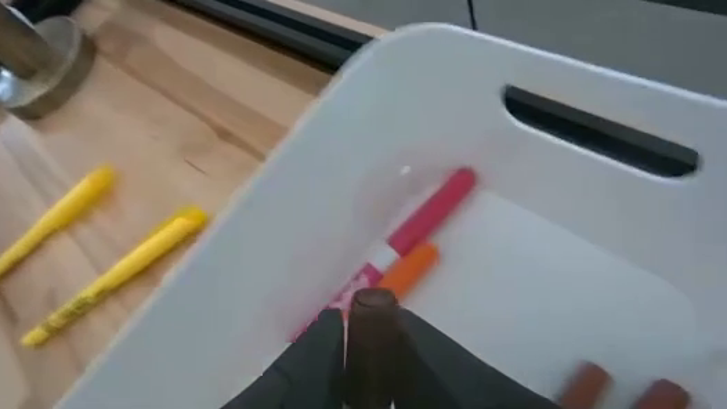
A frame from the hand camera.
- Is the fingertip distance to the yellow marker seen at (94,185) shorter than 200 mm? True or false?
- False.
